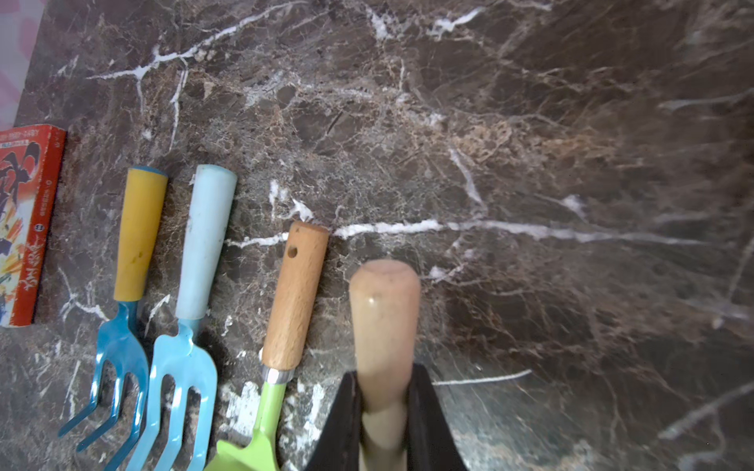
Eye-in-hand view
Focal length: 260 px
Prompt: Give your best guess for how wide the wooden handle located at x=297, y=280 is. (Unit: mm) Tell me briefly.
Response: Maybe 22 millimetres.

Prompt: how long the wooden handle located at x=297, y=280 in real life
(Unit: mm) Tell me briefly.
Response: Probably 78 millimetres.

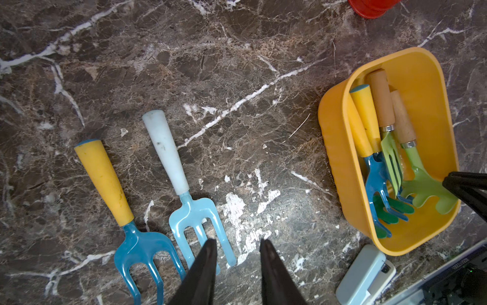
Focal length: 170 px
Prompt: how long the handle located at x=90, y=150 in real life
(Unit: mm) Tell me briefly.
Response: Probably 101 millimetres.

